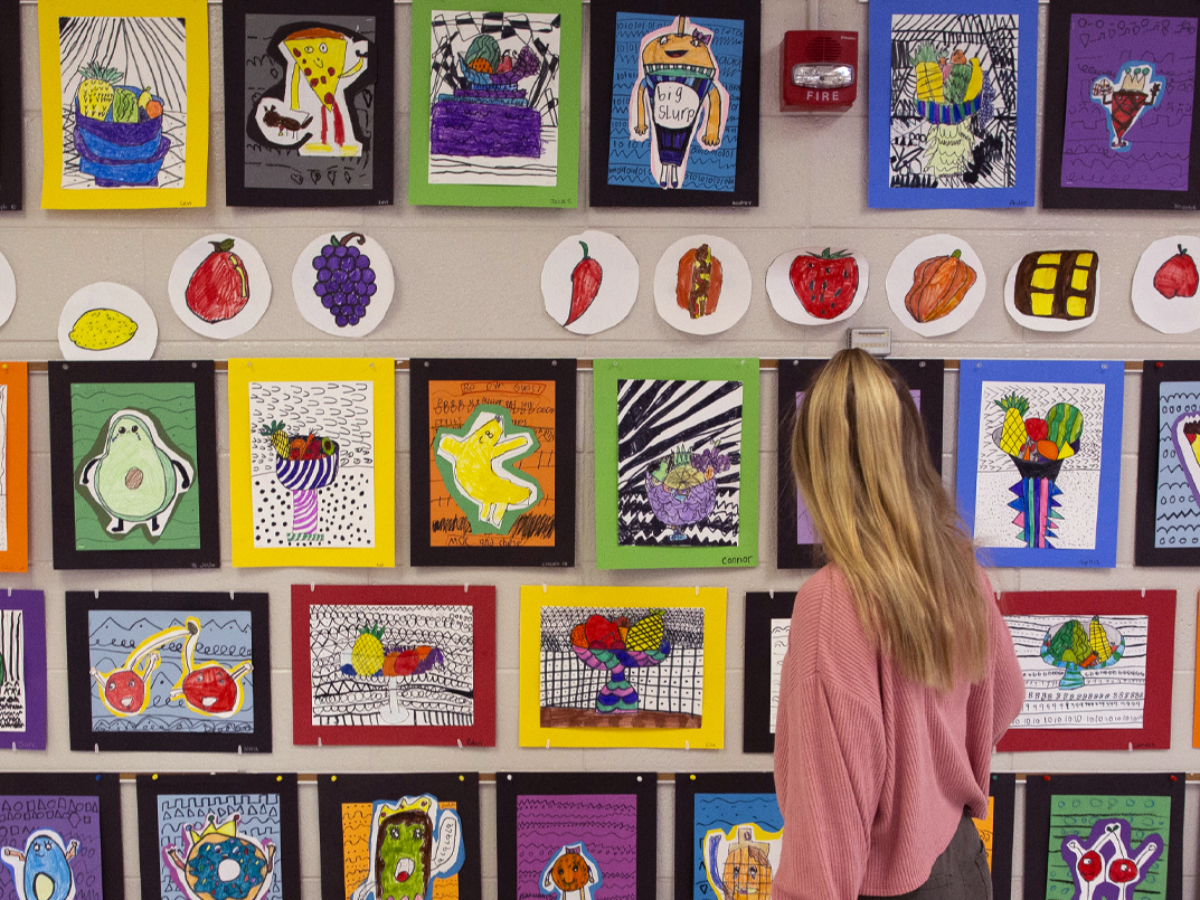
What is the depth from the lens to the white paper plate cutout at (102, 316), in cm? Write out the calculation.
Edges: (58, 324), (157, 324)
Physical size across the line of sight ≈ 17.6 cm
Apparent size = 157 - 58 = 99 px
Focal length ≈ 1100 px
Distance from the camera = focal length · physical size / apparent size = 1100 · 17.6 / 99 = 195.6 cm
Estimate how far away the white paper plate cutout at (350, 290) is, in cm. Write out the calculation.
Edges: (344, 230), (344, 336)
Physical size across the line of sight ≈ 18.9 cm
Apparent size = 336 - 230 = 106 px
Distance from the camera = focal length · physical size / apparent size = 1100 · 18.9 / 106 = 196.1 cm
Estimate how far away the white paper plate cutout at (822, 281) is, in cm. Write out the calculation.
Edges: (766, 286), (866, 286)
Physical size across the line of sight ≈ 17.8 cm
Apparent size = 866 - 766 = 100 px
Distance from the camera = focal length · physical size / apparent size = 1100 · 17.8 / 100 = 195.8 cm
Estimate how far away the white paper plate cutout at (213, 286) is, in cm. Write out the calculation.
Edges: (219, 233), (219, 339)
Physical size across the line of sight ≈ 18.9 cm
Apparent size = 339 - 233 = 106 px
Distance from the camera = focal length · physical size / apparent size = 1100 · 18.9 / 106 = 196.1 cm
